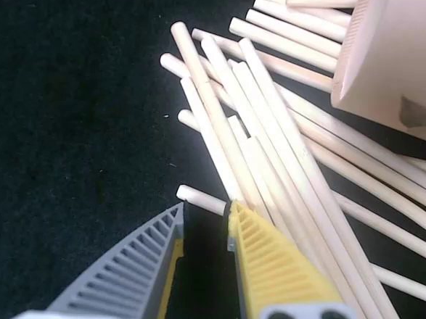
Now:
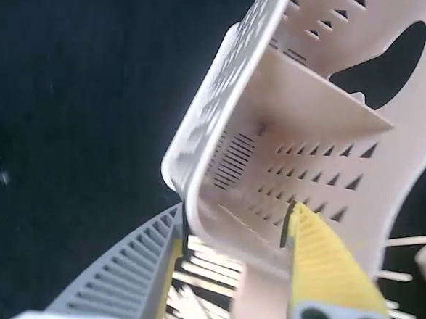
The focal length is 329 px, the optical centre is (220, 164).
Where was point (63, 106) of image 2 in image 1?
out of view
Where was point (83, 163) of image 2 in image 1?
out of view
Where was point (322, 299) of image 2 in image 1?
on the gripper
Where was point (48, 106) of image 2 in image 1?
out of view
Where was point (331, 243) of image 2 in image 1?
on the gripper
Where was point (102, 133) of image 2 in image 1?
out of view
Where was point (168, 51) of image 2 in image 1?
out of view
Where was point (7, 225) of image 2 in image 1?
out of view
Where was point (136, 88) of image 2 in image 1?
out of view
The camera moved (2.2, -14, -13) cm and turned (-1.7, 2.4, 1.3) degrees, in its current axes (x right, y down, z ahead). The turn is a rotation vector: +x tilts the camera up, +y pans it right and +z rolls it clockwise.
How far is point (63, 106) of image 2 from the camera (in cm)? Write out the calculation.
Same point in image 1: out of view, so can't triangulate
Depth by eye ≈ 26.0 cm
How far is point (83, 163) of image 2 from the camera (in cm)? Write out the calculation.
Same point in image 1: out of view, so can't triangulate
Depth by eye ≈ 26.0 cm
